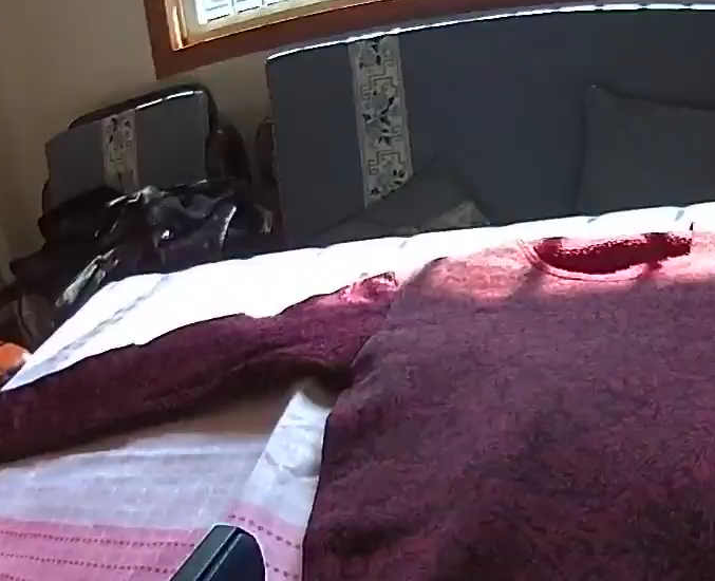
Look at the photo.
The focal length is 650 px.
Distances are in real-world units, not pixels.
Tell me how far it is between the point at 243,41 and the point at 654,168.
Approximately 3.6 ft.
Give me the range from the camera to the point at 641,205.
Roughly 4.2 ft from the viewpoint.
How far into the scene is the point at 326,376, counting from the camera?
It's roughly 1.6 ft from the lens.
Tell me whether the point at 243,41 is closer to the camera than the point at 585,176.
no
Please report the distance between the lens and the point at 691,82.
Looks like 4.1 ft.
